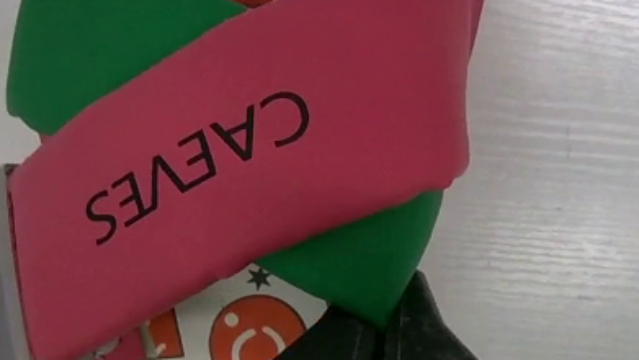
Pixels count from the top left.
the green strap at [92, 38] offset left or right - 6.1 centimeters to the left.
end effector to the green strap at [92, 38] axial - 2.9 centimeters.
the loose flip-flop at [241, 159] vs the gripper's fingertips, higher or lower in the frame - Higher.
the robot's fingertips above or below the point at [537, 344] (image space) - Above.
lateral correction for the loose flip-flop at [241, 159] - Left.
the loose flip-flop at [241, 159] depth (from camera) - 11.5 centimeters.
